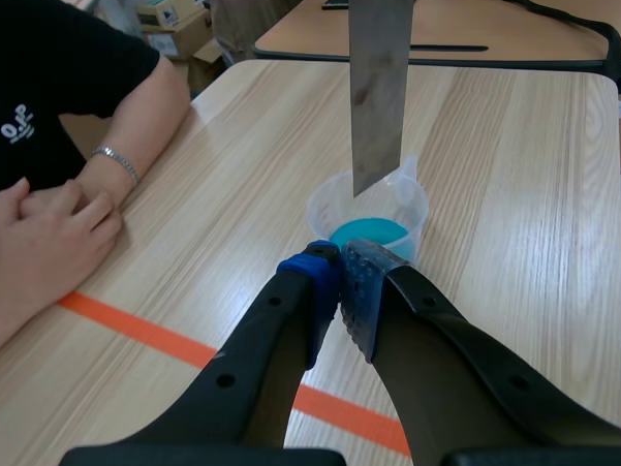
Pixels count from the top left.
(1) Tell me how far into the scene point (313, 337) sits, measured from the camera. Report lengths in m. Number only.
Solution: 0.112
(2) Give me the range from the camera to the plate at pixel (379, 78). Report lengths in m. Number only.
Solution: 0.220
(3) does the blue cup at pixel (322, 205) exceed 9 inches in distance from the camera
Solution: Yep
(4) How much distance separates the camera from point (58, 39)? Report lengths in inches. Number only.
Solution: 20.2
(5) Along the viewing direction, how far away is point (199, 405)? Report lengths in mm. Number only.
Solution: 63
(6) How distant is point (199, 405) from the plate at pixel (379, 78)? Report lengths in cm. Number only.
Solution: 20.0
